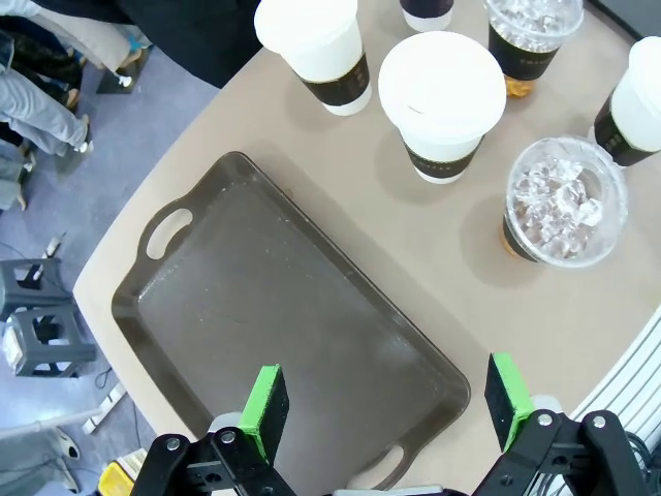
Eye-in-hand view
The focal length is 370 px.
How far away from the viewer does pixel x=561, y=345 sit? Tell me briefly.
Maybe 13.1 inches.
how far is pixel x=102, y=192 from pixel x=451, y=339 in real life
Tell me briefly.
Best guess: 73.8 inches.
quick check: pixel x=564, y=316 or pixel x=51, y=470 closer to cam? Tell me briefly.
Closer: pixel x=564, y=316
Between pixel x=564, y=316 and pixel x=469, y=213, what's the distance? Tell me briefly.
I get 6.0 inches.
